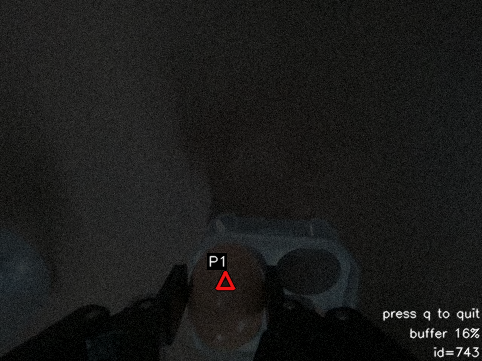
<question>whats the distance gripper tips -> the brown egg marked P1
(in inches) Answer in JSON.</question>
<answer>{"value_in": 0.7}</answer>
